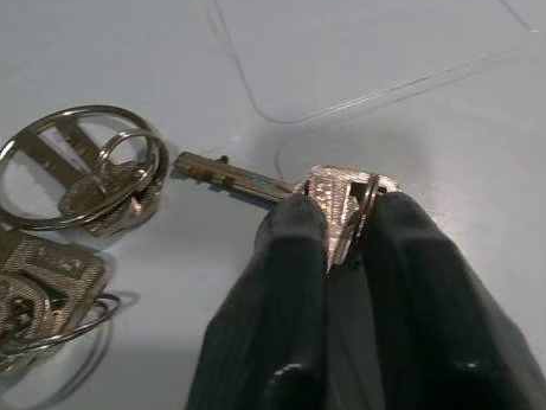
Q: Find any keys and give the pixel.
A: (56, 269)
